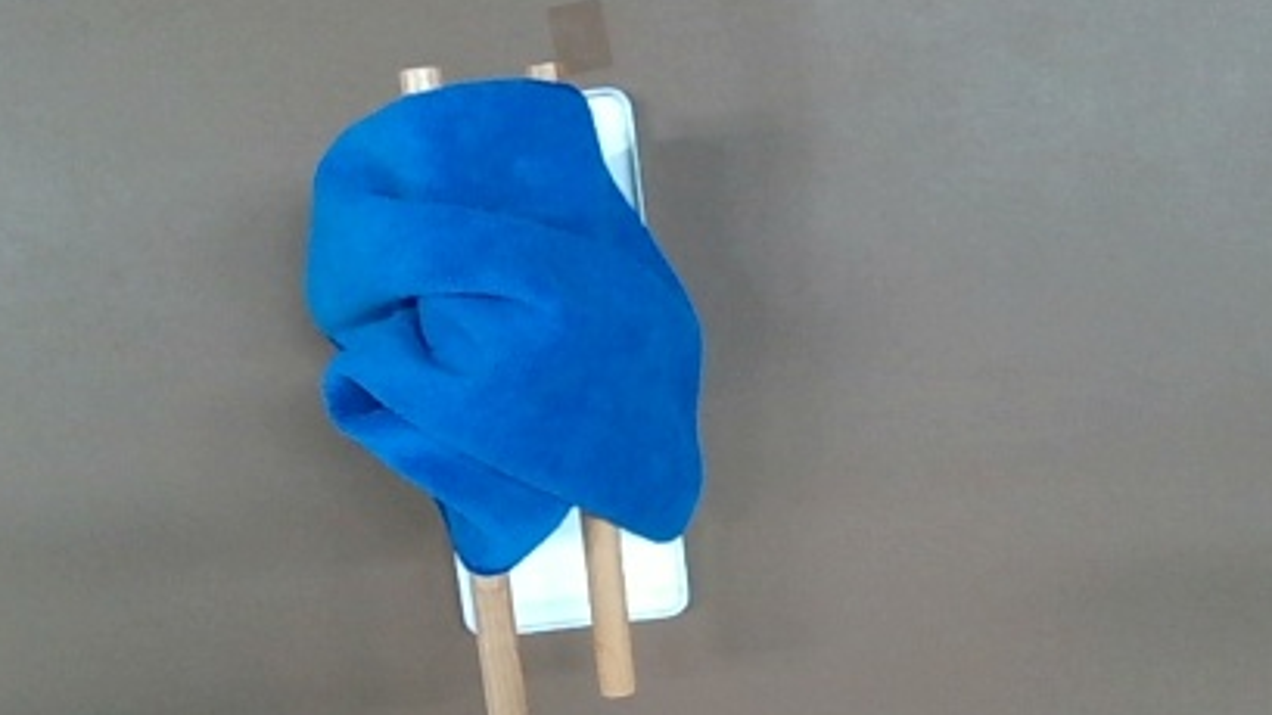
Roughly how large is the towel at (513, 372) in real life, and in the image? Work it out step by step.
Physical size ≈ 15.7 cm
Edge pixels: (457, 85), (545, 536)
Size in pixels = sqrt((545 - 457)^2 + (536 - 85)^2) = 460 px
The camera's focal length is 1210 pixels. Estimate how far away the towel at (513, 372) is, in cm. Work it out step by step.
Distance = focal length * physical size / size in pixels = 1210 * 15.7 / 460 = 41.3 cm
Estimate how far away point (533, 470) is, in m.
0.41
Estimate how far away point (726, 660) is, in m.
0.58
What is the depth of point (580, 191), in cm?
43.3
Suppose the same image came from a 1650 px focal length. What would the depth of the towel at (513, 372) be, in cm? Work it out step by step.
Distance = focal length * physical size / size in pixels = 1650 * 15.7 / 460 = 56.3 cm
